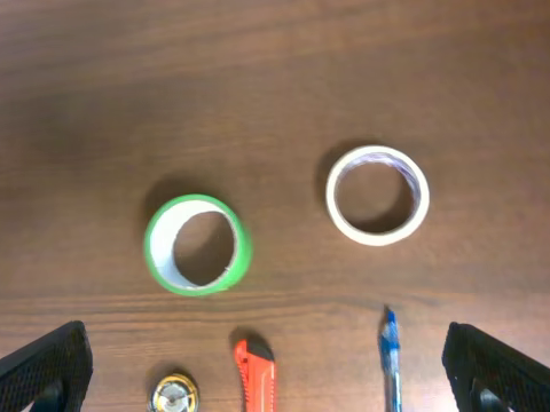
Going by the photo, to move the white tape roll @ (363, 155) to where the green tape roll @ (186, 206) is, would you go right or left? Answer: left
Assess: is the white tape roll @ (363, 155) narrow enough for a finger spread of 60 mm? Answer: no
